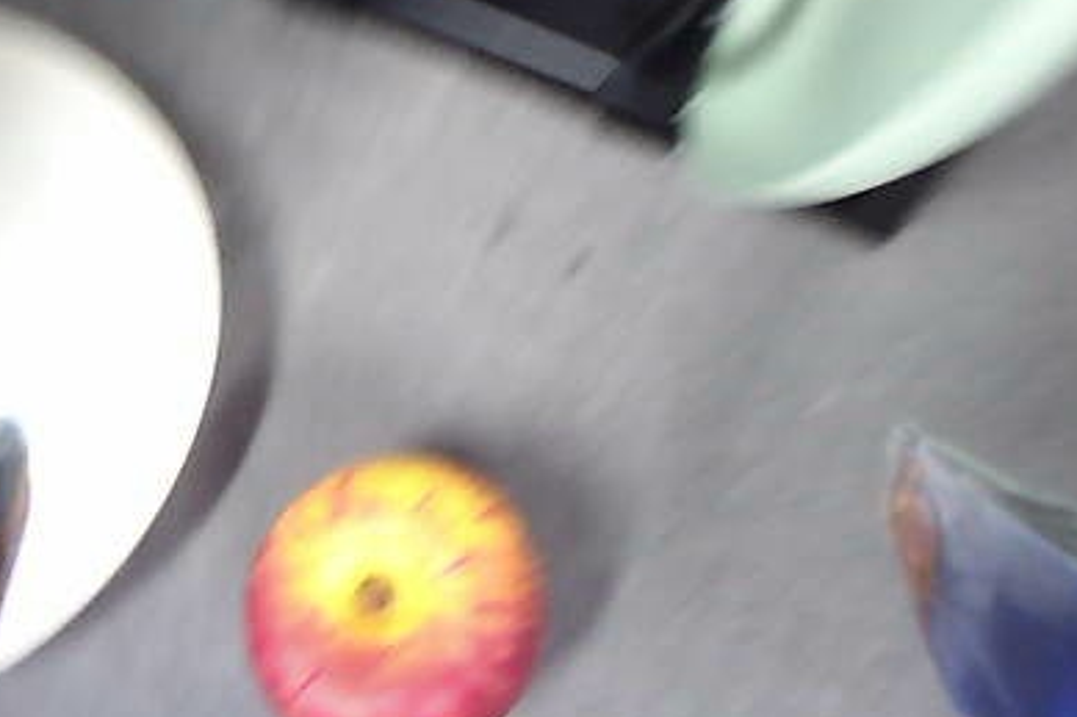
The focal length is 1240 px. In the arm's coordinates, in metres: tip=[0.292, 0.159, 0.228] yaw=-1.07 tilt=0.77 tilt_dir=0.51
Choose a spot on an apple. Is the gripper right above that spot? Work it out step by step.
Apple: at (394, 607)
Going straight down, the gripper lands at: (461, 610)
Offset right in the picture ≈ -0.016 m
Offset up in the picture ≈ 0.001 m
Picture right, in the arm's axes = (cos(yaw), sin(yaw)) = (cos(-1.07), sin(-1.07)) = (0.480, -0.877)
Picture up, in the arm's axes = (-sin(yaw), cos(yaw)) = (0.877, 0.480)
Move = offset right × picture right + offset up × picture up = -0.016 × (0.480, -0.877) + 0.001 × (0.877, 0.480) = (-0.007, 0.015) m
New position = tip + move = (0.292, 0.159) + (-0.007, 0.015) = (0.285, 0.174) m
Distance to move = √((-0.007)² + 0.015²) = 0.017 m
Lined up (within 0.02 m)? 0.017 < 0.02, so yes
